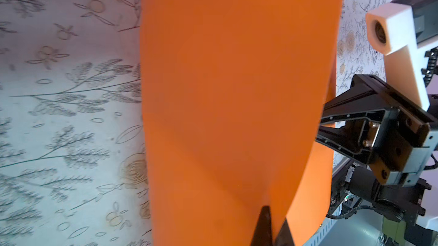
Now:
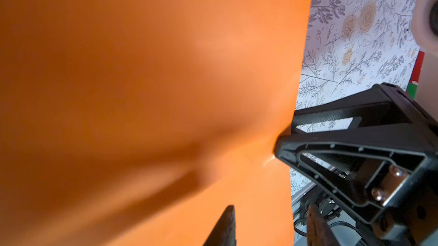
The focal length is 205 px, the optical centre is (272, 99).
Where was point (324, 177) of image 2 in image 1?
moved
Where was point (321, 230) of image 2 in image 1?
on the gripper
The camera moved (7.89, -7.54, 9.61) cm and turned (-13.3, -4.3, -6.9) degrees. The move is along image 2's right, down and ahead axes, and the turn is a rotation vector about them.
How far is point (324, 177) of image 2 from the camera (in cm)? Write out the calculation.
Match in image 1: it moved, so can't triangulate
Depth ≈ 13.1 cm
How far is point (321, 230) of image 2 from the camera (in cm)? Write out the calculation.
Match in image 1: it moves with the camera, so can't triangulate
Depth ≈ 7.6 cm
